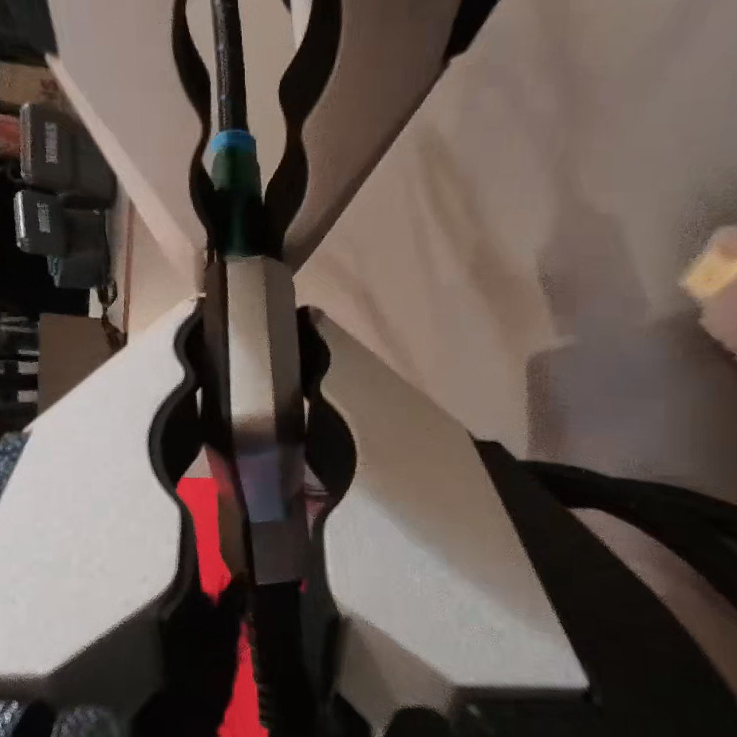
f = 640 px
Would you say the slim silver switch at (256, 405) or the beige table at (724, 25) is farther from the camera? The beige table
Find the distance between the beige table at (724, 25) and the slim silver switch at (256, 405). 13.4 cm
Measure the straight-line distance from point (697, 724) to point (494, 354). 14.8 cm
